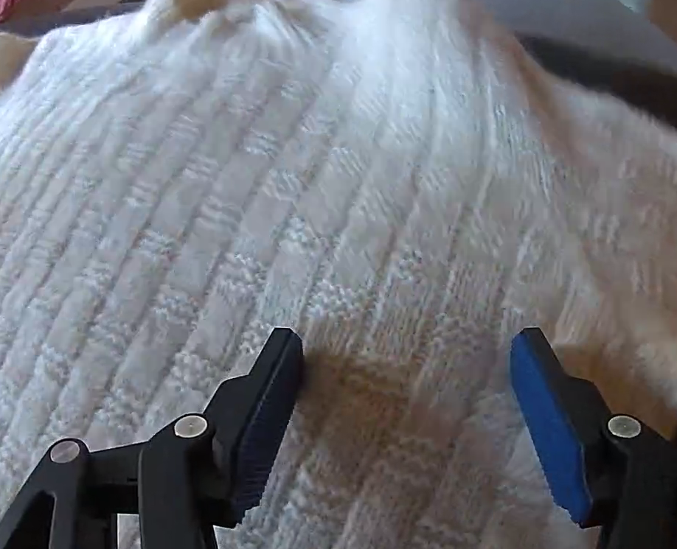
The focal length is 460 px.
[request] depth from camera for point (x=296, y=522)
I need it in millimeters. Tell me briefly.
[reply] Around 111 millimeters.
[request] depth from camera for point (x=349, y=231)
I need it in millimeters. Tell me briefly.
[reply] Around 155 millimeters.
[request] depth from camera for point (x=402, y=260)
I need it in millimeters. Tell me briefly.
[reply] Around 147 millimeters.
